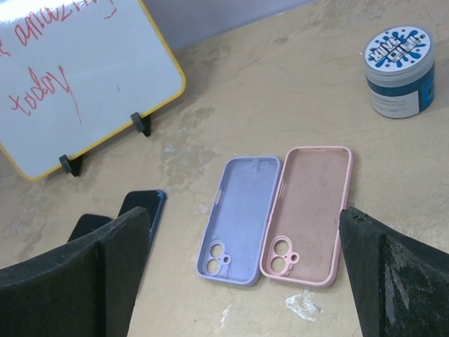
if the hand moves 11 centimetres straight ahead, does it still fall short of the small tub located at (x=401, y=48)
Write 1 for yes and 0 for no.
1
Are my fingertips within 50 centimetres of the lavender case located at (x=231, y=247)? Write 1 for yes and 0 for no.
1
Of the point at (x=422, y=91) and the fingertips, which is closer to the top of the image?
the point at (x=422, y=91)
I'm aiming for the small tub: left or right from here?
right
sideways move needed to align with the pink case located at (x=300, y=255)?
right: 5.4 centimetres
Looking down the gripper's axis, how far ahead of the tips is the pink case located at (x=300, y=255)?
~6.9 centimetres
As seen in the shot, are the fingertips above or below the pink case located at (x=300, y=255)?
above
